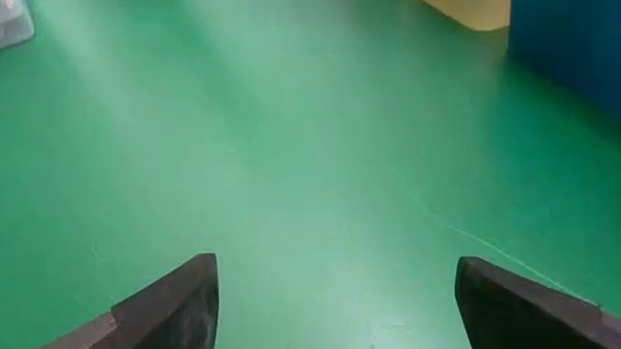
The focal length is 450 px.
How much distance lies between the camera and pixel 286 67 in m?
0.325

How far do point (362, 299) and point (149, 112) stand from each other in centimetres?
20.0

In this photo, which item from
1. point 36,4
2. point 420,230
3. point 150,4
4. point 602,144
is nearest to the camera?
point 420,230

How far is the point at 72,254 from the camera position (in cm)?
22.6

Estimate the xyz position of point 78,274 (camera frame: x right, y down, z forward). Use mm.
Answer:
(-115, 50, 216)

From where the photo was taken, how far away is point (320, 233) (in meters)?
0.217

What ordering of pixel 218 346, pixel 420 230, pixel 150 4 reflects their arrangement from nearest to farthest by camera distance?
pixel 218 346 → pixel 420 230 → pixel 150 4

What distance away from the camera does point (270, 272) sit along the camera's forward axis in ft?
0.671

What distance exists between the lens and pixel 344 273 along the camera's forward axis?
0.199 meters

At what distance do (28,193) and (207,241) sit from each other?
0.127 meters

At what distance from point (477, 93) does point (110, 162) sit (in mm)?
229

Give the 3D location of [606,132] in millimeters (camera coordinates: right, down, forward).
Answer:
(157, -22, 241)

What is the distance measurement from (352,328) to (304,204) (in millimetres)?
72

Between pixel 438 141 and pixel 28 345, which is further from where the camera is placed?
pixel 438 141

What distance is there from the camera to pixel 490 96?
10.79 inches

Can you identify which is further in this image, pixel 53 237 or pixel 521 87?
pixel 521 87

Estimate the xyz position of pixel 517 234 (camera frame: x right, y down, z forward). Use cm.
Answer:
(9.4, 2.7, 20.3)

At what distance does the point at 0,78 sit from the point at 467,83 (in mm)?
364

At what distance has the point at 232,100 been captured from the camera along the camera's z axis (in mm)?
304

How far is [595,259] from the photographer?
0.190 metres

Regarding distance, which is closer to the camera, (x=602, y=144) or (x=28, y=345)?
(x=28, y=345)

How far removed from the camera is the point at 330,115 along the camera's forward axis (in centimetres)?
27.9

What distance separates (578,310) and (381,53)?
26.8cm
